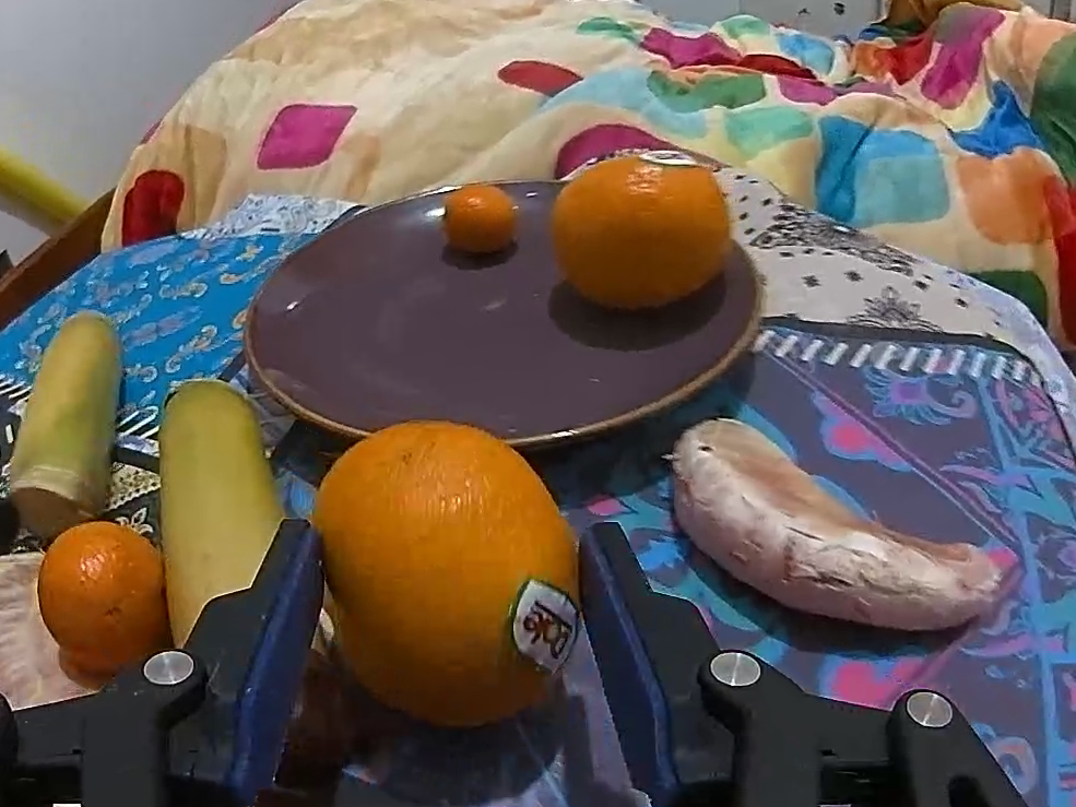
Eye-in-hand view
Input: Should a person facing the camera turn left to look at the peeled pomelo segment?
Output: yes
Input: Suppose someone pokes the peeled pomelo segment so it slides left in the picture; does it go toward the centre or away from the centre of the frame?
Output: toward the centre
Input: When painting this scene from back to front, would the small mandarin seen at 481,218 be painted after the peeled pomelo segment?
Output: no
